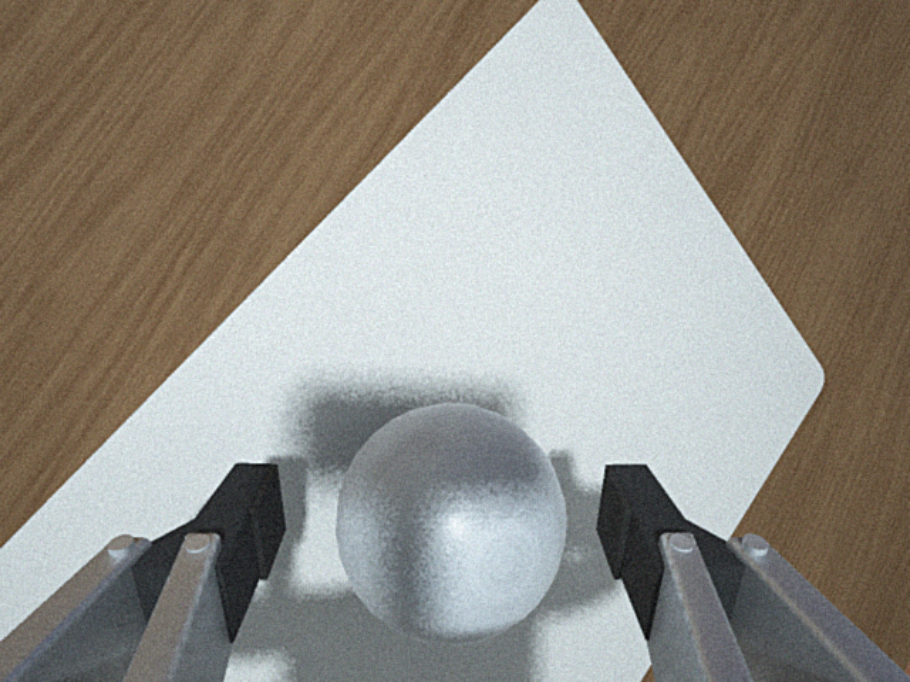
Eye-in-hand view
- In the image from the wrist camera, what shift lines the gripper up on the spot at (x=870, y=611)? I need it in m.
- Right 0.243m and down 0.174m
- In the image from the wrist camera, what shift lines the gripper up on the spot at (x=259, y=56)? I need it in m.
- Left 0.054m and up 0.107m
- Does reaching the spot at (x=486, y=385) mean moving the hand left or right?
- Right
